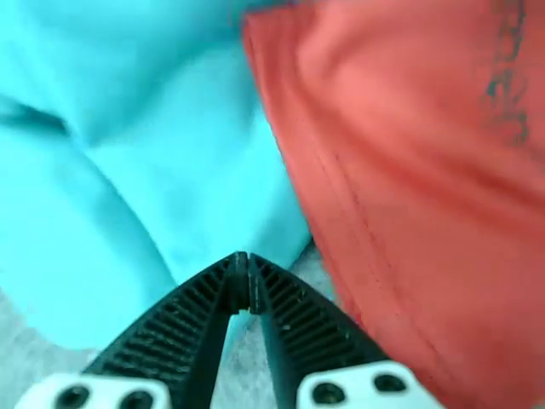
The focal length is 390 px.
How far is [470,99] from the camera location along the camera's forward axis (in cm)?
13.8

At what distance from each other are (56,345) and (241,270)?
101mm

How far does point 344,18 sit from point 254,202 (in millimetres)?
74

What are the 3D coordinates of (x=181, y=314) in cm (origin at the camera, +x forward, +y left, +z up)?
(9.9, 2.0, -2.9)

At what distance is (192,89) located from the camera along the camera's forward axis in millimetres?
150

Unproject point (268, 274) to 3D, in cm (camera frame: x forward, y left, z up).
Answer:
(11.7, -0.2, -2.3)

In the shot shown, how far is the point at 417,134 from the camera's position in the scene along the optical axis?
0.458 ft

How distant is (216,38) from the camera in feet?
0.48

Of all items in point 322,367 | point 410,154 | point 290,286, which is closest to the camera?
point 322,367

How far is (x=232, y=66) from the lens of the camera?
15.0 cm

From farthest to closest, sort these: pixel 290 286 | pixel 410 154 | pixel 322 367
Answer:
pixel 410 154, pixel 290 286, pixel 322 367

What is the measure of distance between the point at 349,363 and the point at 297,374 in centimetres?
1.2

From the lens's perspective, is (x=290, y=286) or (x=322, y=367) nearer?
(x=322, y=367)

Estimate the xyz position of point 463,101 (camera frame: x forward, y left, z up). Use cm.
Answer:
(13.9, -7.2, 3.5)

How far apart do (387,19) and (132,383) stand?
137 millimetres

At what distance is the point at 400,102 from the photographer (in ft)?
0.46

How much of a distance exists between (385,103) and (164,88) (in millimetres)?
83

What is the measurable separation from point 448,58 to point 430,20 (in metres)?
0.01

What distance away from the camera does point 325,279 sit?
15.4 cm

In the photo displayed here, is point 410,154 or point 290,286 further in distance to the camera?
point 410,154

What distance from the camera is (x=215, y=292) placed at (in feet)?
0.35

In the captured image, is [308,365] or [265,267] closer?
[308,365]

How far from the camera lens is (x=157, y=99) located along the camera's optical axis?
149 millimetres
